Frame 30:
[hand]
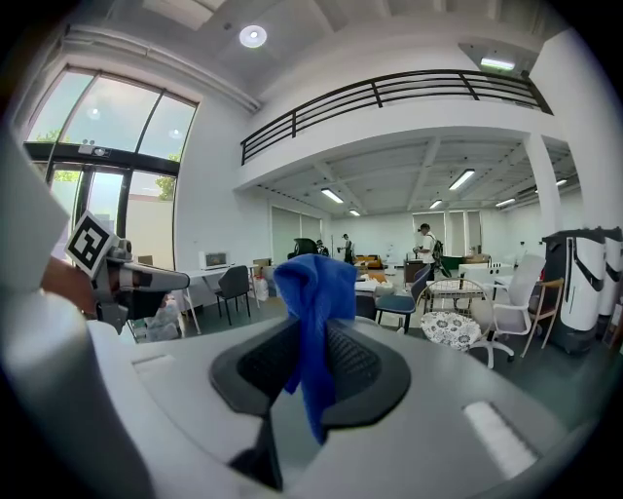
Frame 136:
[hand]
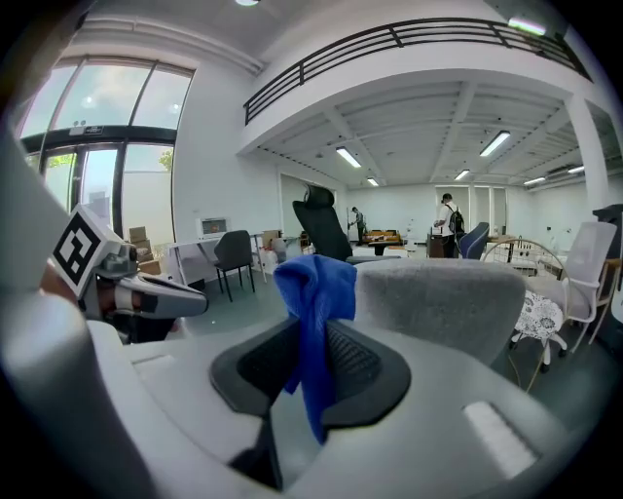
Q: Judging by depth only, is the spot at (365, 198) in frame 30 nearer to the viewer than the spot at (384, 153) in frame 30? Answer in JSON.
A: {"result": false}
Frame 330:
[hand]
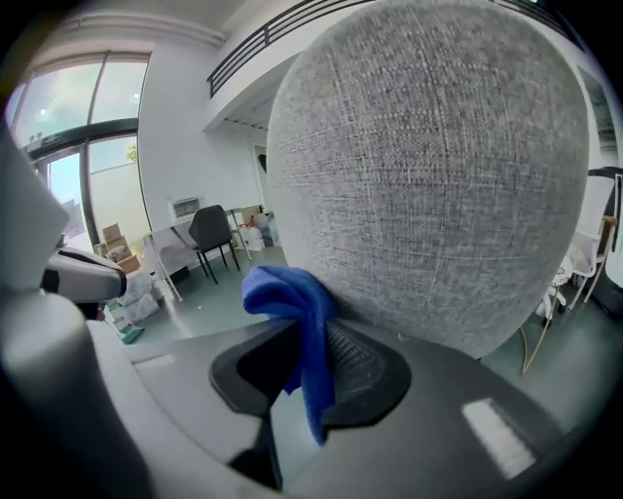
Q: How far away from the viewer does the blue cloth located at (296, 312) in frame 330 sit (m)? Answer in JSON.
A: {"result_m": 0.10}
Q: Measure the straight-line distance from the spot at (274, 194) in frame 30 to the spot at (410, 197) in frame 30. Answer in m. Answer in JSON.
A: {"result_m": 4.47}
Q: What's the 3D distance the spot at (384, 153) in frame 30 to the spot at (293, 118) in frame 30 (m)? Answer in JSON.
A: {"result_m": 1.80}
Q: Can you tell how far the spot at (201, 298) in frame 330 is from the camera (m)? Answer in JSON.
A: {"result_m": 1.22}
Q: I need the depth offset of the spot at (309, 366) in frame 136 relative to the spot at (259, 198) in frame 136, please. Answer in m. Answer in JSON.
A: {"result_m": -3.02}
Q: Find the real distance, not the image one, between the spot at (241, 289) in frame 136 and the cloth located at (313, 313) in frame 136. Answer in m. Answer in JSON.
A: {"result_m": 2.16}
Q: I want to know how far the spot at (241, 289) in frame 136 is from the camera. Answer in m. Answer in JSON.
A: {"result_m": 1.91}
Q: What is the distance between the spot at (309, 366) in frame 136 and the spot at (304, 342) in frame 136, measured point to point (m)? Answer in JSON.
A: {"result_m": 0.02}
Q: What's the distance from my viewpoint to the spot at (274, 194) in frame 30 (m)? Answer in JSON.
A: {"result_m": 4.07}
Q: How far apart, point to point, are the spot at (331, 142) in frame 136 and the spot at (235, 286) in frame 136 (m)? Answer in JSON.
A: {"result_m": 3.36}
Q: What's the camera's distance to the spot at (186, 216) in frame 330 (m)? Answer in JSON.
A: {"result_m": 1.42}
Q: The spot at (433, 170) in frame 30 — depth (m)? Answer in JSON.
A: {"result_m": 2.51}
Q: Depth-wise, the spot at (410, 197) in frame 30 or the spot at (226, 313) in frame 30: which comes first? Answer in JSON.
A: {"result": "spot at (226, 313) in frame 30"}
